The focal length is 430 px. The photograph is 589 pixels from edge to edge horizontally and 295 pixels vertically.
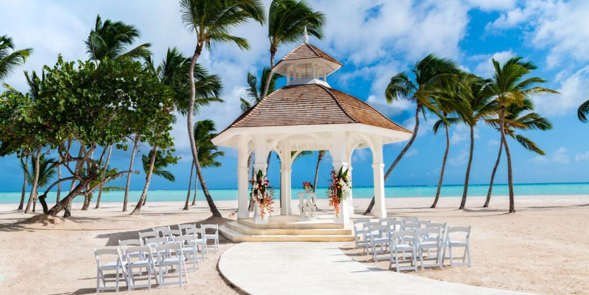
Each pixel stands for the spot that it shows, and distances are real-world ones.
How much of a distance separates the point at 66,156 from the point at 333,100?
13.0 m

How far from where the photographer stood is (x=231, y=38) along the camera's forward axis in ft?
71.1

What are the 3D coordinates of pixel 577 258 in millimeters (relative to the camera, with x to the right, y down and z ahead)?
(6377, 2502, 9633)

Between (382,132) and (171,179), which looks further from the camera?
(171,179)

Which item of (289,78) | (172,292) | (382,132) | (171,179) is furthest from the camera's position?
(171,179)

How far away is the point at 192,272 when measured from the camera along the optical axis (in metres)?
9.02

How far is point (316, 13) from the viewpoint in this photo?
23.6 metres

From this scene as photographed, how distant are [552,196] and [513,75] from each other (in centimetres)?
3691

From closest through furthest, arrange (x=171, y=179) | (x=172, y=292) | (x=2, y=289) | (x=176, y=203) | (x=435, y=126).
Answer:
(x=172, y=292) < (x=2, y=289) < (x=435, y=126) < (x=171, y=179) < (x=176, y=203)

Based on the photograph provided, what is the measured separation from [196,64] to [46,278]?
63.1 ft

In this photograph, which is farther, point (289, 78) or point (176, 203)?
point (176, 203)

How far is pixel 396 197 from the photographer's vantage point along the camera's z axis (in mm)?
63625

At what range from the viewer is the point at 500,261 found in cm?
928

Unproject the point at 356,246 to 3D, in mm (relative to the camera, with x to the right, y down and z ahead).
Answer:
(1637, 2586, 11227)

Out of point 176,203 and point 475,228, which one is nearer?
point 475,228

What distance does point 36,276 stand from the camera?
1006 centimetres

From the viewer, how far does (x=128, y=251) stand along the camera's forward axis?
753cm

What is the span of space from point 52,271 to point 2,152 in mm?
11258

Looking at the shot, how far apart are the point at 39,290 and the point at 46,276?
1.83 m

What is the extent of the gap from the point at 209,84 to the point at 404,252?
20.2 meters

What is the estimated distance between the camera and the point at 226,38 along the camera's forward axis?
2164 centimetres

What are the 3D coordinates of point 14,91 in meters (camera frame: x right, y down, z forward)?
(-16.25, -3.25, 24.81)

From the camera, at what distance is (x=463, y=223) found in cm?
1917
